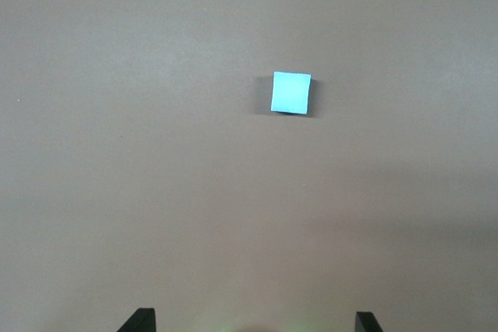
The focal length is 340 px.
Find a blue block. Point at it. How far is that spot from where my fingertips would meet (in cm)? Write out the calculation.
Where the fingertips would meet: at (255, 331), depth ~ 16.4 cm
Blue block: at (290, 87), depth ~ 54.1 cm
Forward = object depth - fingertip depth = 54.1 - 16.4 = 37.7 cm
Right of the fingertips ~ 3.2 cm
Down from the fingertips ~ -24.7 cm
Distance = sqrt(forward**2 + right**2 + down**2) = sqrt(37.7**2 + 3.2**2 + (-24.7)**2) = 45.2 cm
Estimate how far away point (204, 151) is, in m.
0.633
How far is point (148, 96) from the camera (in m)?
0.611
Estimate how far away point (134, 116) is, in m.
0.622
